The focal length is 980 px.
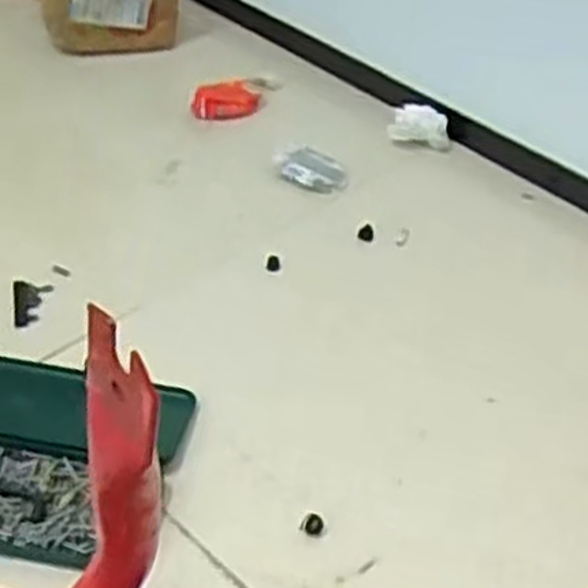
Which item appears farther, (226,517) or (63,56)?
(63,56)

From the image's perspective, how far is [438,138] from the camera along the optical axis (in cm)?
148.3

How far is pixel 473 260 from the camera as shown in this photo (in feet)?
4.372

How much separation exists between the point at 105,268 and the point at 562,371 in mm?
579

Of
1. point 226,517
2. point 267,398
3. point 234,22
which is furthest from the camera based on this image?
point 234,22

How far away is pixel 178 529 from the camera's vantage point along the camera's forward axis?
97.1 cm

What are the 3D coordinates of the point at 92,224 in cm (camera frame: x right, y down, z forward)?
(-26.1, -9.0, 128.6)

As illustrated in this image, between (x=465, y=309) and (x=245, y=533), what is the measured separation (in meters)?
0.454

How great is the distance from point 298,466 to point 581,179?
65.1cm

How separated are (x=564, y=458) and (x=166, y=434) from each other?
44.1 centimetres

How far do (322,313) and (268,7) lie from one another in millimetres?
739

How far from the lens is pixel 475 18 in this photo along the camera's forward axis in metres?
1.386

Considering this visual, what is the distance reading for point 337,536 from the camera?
3.179 ft

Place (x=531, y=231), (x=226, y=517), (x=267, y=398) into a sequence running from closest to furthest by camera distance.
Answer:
(x=226, y=517), (x=267, y=398), (x=531, y=231)

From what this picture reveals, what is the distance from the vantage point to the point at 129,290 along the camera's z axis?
1220 mm

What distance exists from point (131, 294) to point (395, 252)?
359mm

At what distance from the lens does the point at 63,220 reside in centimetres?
128.8

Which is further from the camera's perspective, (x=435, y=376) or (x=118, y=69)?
(x=118, y=69)

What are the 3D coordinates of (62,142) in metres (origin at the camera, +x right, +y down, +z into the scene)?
(-0.325, -0.212, 1.396)

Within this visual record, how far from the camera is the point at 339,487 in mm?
1014

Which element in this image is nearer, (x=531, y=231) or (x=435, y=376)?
(x=435, y=376)

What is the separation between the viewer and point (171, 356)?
112.7 cm

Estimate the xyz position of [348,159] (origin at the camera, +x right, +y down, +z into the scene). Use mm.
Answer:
(79, -196, 1425)
